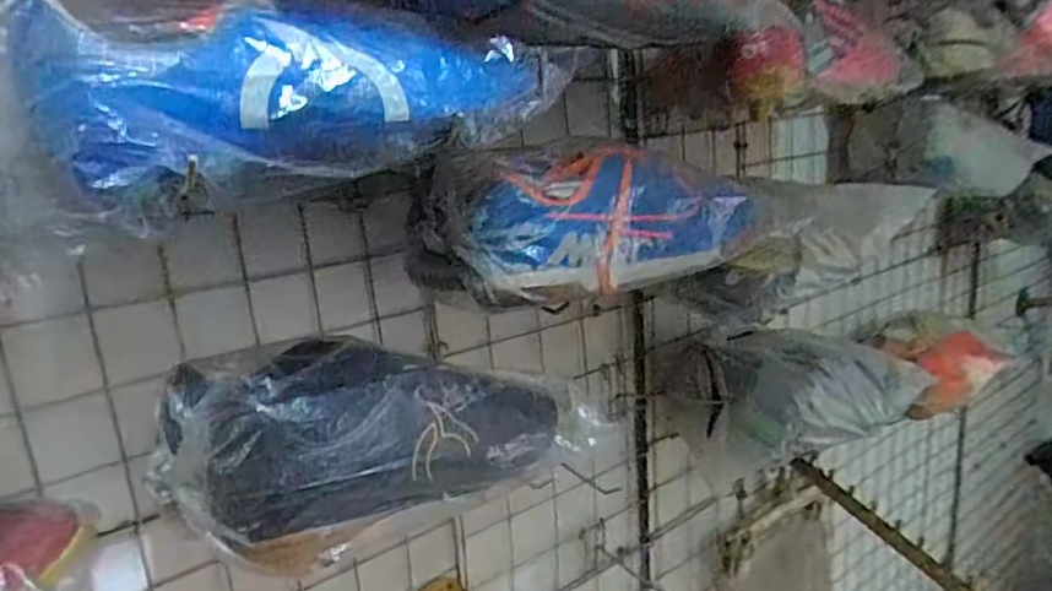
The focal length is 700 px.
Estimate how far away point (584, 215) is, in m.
0.448
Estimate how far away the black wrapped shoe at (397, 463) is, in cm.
43.5
